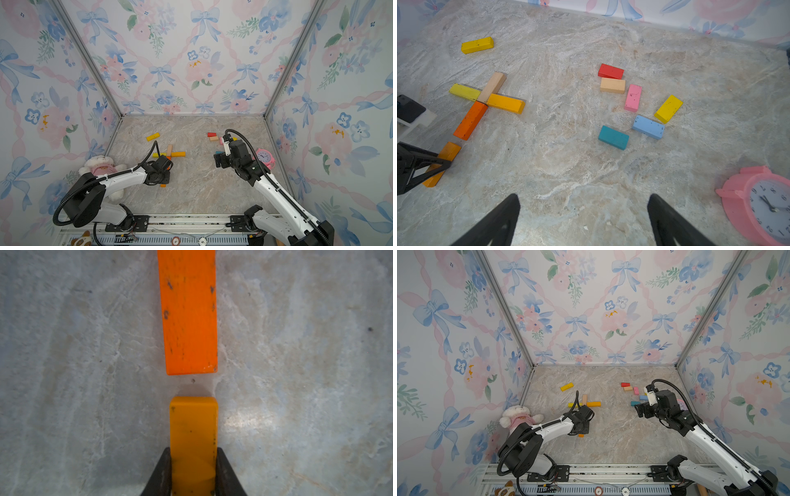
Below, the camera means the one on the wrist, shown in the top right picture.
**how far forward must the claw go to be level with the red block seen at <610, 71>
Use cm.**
31.2 cm

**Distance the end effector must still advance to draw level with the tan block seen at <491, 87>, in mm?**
293 mm

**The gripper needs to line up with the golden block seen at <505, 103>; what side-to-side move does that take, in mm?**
196 mm left

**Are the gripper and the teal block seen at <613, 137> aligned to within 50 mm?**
no

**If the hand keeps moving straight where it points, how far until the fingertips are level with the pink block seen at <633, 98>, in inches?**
10.0 in

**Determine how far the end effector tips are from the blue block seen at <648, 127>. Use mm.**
248 mm

